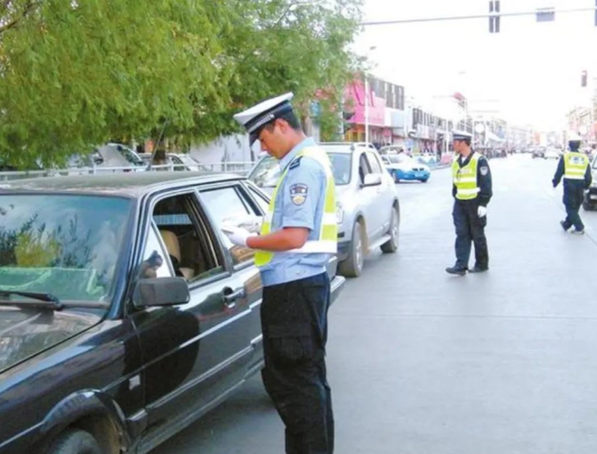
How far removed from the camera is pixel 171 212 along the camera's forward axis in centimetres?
481

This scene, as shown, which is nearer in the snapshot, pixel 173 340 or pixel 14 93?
pixel 173 340

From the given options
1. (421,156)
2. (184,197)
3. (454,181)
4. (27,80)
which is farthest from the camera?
(421,156)

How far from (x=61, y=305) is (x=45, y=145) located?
6461mm

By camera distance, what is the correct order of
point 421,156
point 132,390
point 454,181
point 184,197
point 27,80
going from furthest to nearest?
point 421,156, point 454,181, point 27,80, point 184,197, point 132,390

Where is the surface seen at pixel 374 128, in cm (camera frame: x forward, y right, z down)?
(7121, 639, -823)

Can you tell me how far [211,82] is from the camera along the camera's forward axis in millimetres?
10179

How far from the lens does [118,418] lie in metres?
3.62

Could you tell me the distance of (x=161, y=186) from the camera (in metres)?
4.66

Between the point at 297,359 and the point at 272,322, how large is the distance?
8.2 inches

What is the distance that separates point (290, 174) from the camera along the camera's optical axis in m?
3.94

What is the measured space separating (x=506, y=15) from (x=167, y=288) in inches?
899

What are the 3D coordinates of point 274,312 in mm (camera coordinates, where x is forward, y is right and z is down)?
(3960, -114, 399)

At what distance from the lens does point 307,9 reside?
770 inches

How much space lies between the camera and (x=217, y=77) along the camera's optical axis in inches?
450

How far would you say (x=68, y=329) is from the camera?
3554 millimetres

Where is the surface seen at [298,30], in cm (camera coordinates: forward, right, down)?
(1927, -1, -446)

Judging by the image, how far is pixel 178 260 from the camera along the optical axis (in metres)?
4.81

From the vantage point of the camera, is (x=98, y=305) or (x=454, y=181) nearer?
(x=98, y=305)

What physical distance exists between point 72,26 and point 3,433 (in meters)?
5.32

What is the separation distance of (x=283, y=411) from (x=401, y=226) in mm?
13751

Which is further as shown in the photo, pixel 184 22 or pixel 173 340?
pixel 184 22

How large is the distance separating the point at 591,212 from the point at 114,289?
59.6ft
